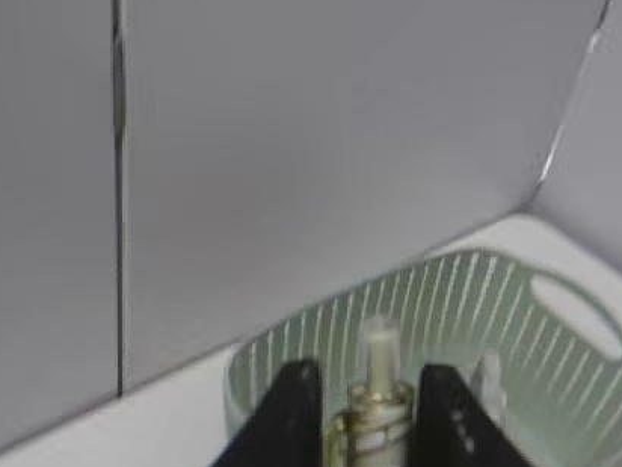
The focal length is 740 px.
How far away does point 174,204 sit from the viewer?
1.299 ft

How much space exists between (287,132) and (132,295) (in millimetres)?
124

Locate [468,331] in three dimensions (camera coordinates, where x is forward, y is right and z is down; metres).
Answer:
(0.477, 0.102, 0.064)

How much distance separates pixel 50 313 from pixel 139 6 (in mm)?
163

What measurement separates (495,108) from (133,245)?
289 mm

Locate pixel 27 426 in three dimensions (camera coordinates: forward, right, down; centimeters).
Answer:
(41.9, -15.4, 10.5)

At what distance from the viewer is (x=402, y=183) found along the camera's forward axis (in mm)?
520

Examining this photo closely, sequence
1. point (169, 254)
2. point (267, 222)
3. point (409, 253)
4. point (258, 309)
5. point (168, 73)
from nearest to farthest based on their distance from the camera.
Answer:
point (168, 73) < point (169, 254) < point (267, 222) < point (258, 309) < point (409, 253)

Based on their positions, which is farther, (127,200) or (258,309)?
(258,309)

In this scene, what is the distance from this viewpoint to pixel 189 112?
1.206 feet

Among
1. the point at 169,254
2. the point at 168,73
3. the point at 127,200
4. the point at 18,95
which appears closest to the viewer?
the point at 18,95

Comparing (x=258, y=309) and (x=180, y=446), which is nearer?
(x=180, y=446)

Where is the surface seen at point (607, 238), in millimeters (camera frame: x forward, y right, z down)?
(628, 255, 4)

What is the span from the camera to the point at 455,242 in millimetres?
623

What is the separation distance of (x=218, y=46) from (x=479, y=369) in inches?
9.78

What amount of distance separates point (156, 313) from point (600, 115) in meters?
0.393

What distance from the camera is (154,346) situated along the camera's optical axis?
0.451 meters

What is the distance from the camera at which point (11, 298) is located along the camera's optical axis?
0.365 metres

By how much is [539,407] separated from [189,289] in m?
0.225

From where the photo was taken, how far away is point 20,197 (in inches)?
13.26

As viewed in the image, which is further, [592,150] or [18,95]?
[592,150]

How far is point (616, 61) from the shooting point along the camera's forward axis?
57.4 centimetres

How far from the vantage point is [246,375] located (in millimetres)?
371
